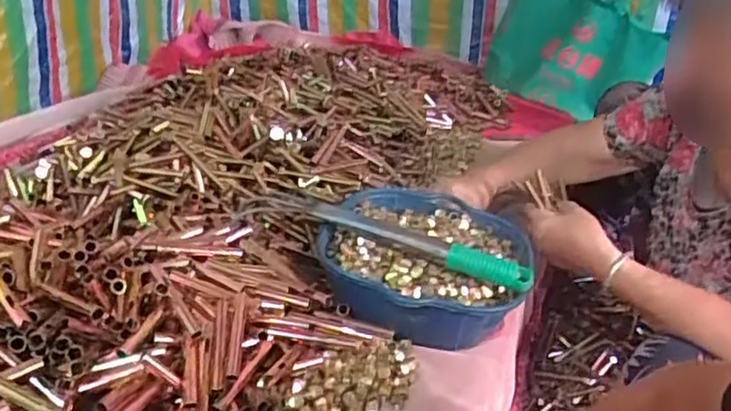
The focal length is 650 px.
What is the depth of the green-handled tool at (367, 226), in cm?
70.4
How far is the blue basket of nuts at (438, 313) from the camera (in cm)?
73.8
